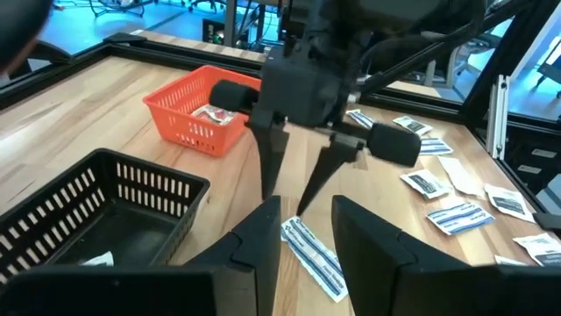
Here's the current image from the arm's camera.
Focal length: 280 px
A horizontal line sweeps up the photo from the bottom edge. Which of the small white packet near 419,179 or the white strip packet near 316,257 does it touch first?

The white strip packet.

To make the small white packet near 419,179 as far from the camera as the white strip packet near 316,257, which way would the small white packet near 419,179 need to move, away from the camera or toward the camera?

Toward the camera.

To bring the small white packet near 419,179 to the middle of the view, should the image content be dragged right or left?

Left.

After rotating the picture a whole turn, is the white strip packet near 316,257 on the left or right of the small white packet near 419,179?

Left.

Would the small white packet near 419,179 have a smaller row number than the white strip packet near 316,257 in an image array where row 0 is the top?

Yes.

